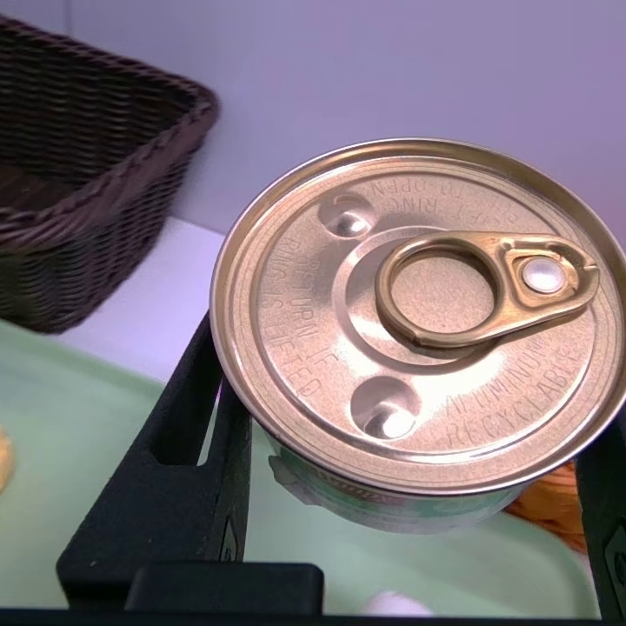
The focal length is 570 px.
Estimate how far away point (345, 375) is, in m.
0.09
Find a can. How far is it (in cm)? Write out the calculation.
Location: (429, 305)
Edge pixels: (250, 411), (610, 234)
Span in the image = sqrt((610 - 250)**2 + (411 - 234)**2) = 401 px
Actual span ~ 7.0 cm
Depth = focal length * actual span / span in the image = 570 * 7.0 / 401 = 10.0 cm
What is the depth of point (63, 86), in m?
0.38
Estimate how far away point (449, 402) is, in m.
0.09
